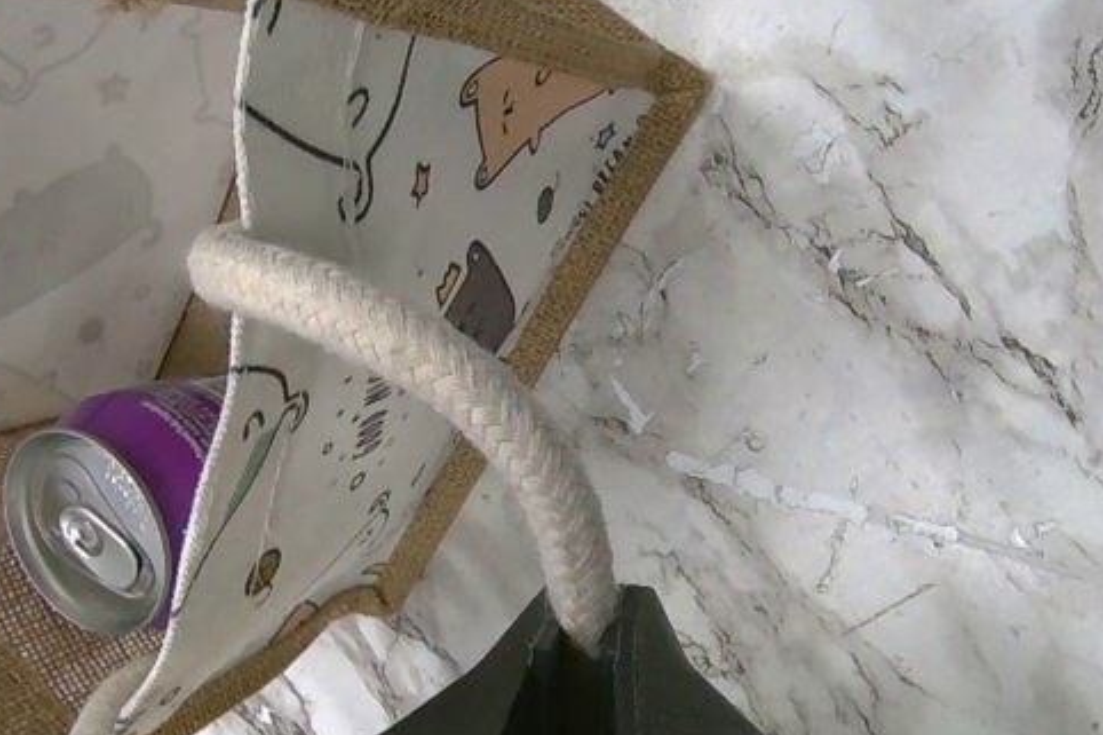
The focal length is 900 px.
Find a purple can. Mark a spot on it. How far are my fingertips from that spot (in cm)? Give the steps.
Where the fingertips would meet: pixel (594, 609), depth ≈ 14.9 cm
Purple can: pixel (104, 484), depth ≈ 21.4 cm
Forward = object depth - fingertip depth = 21.4 - 14.9 = 6.5 cm
Right of the fingertips ≈ -12.1 cm
Down from the fingertips ≈ -2.2 cm
Total distance = √(forward² + right² + down²) = √(6.5² + (-12.1)² + (-2.2)²) = 13.9 cm
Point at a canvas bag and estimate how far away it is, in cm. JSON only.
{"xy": [458, 129], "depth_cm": 16.9}
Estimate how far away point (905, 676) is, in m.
0.277
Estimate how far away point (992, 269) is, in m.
0.237
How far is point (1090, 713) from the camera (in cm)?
26.0
